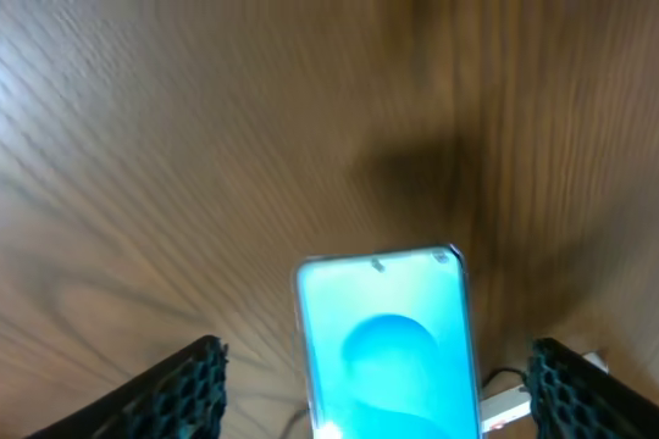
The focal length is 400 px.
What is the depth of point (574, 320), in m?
0.444
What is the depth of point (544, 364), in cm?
8.5
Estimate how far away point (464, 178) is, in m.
0.249
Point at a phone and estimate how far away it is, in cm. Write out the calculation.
Location: (392, 385)
Opposite edges: (307, 357), (471, 341)
Apparent span = √((471 - 307)² + (357 - 341)²) = 165 px
True span ≈ 6.7 cm
Depth = focal length · true span / apparent span = 400 · 6.7 / 165 = 16.2 cm
